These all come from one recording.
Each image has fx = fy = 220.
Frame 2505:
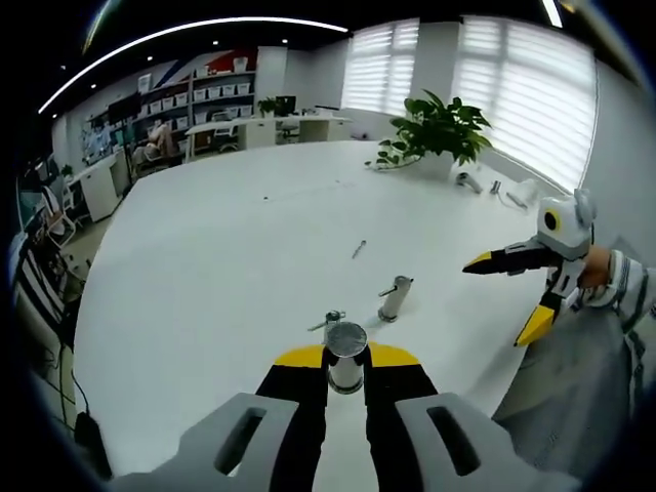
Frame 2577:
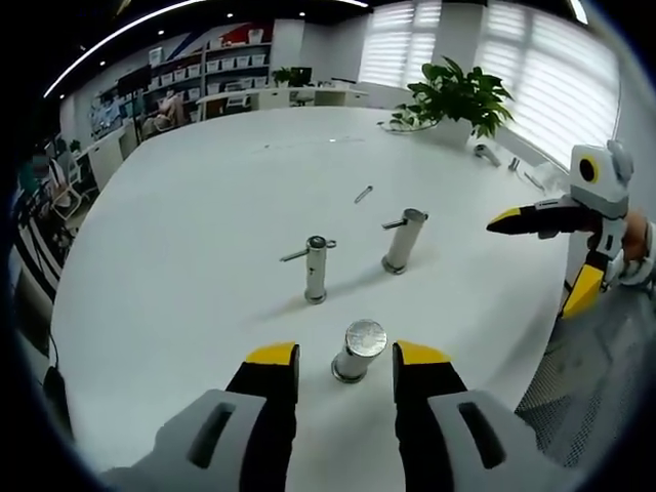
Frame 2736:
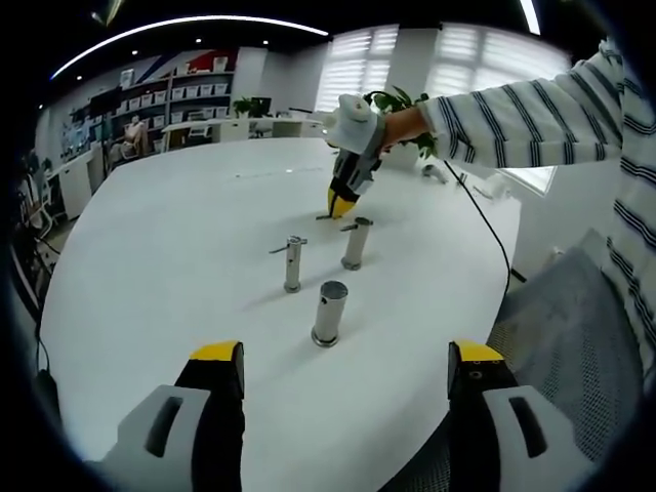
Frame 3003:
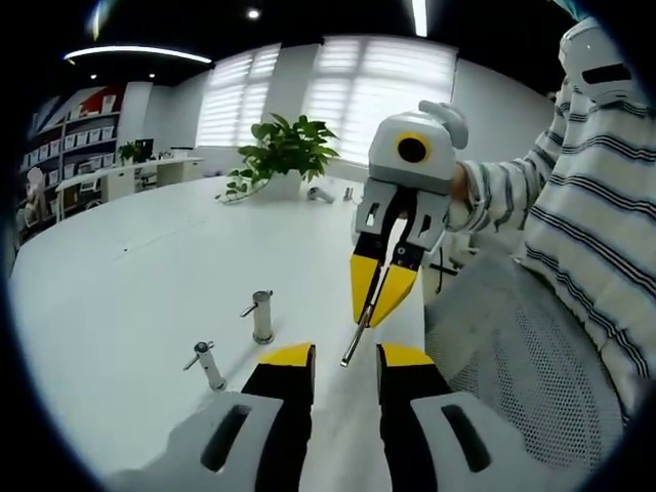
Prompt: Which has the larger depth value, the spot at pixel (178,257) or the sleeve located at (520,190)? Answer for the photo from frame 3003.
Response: the spot at pixel (178,257)

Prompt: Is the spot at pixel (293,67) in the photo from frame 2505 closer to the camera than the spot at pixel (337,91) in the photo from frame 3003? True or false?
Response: false

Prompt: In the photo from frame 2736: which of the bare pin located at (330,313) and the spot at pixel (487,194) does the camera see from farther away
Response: the spot at pixel (487,194)

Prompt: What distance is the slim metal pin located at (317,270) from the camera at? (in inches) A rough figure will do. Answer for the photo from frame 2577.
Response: approximately 6 inches

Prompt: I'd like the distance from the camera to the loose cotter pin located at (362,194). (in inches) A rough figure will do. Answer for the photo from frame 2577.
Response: approximately 12 inches

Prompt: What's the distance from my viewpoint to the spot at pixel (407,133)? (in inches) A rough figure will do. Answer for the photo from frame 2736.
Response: approximately 11 inches

